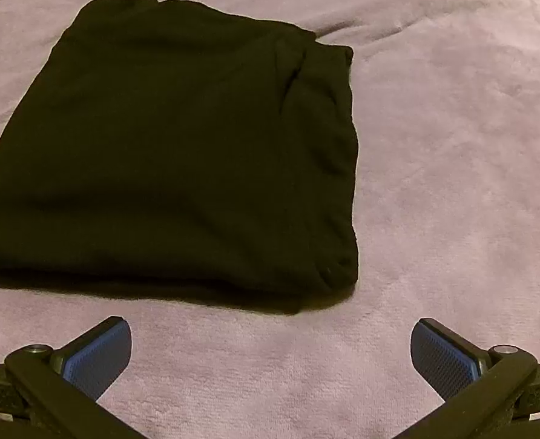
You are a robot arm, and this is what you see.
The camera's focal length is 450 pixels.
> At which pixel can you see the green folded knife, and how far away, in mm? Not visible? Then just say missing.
missing
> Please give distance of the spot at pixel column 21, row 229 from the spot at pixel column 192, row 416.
Roughly 140 mm.
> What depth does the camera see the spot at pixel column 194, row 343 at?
Roughly 219 mm.
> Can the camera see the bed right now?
Yes.
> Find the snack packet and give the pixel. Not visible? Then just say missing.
missing
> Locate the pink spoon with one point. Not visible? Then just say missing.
missing
